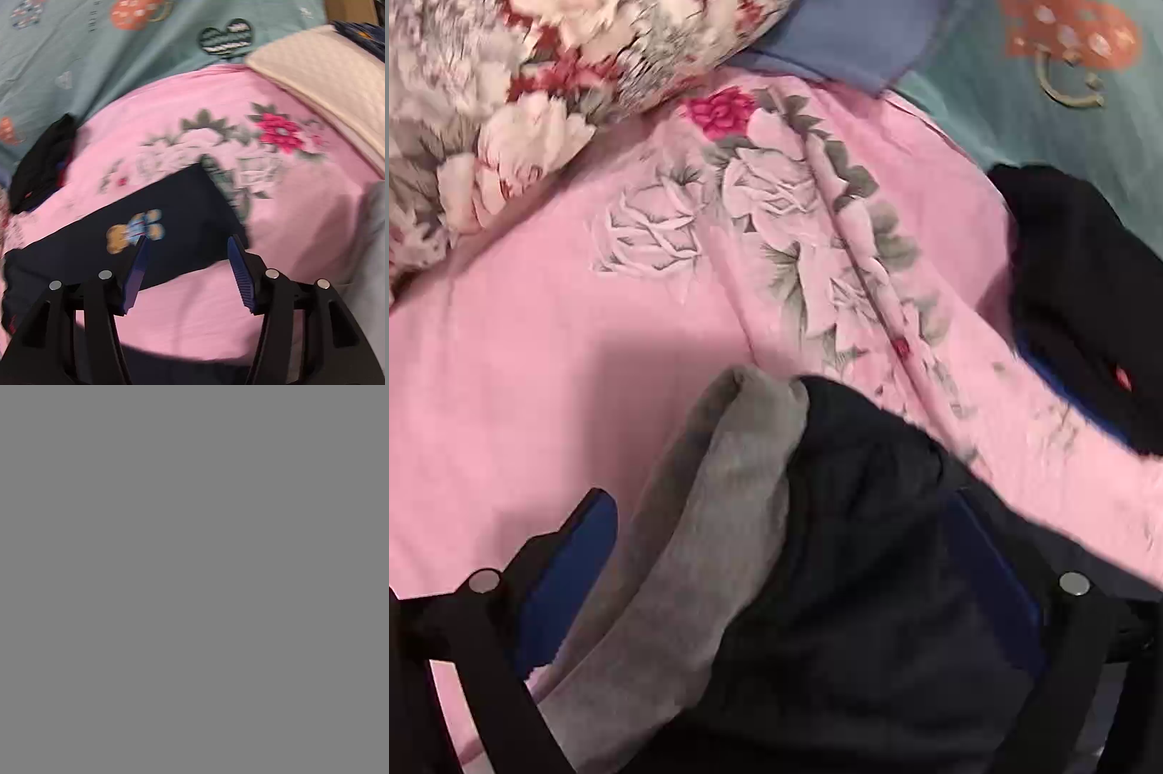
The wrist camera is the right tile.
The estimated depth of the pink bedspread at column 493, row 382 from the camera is 16 centimeters.
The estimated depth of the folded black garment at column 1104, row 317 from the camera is 23 centimeters.
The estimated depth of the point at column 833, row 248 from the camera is 25 centimeters.
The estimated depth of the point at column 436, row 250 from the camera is 14 centimeters.
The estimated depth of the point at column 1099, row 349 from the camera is 23 centimeters.
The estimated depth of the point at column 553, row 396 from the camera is 17 centimeters.
